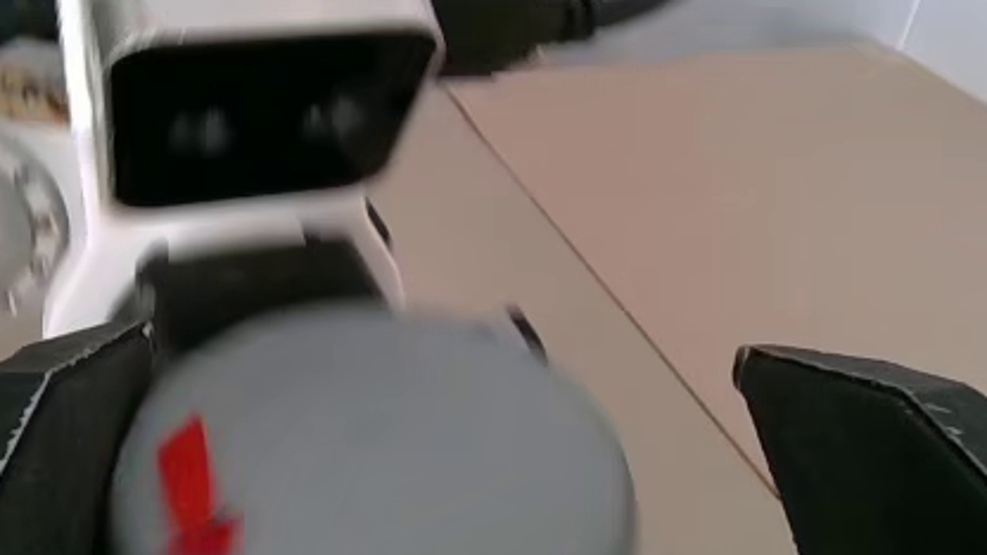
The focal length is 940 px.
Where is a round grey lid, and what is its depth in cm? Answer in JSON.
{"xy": [425, 492], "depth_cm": 8.1}
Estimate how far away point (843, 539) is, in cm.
8.3
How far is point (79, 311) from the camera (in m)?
0.151
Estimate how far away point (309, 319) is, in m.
0.101
